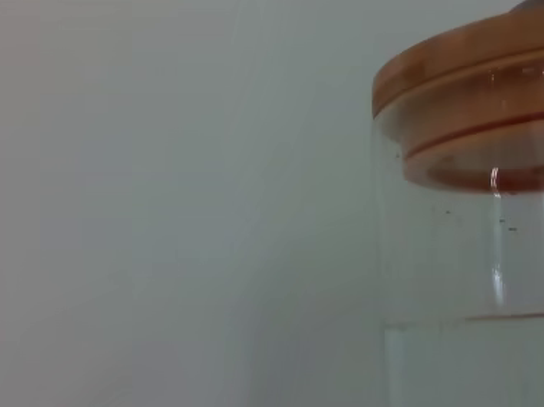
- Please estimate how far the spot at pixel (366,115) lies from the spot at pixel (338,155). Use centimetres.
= 2.4
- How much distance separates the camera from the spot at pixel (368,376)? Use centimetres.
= 38.7
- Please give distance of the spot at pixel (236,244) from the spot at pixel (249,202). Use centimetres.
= 2.0
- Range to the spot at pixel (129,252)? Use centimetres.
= 38.7
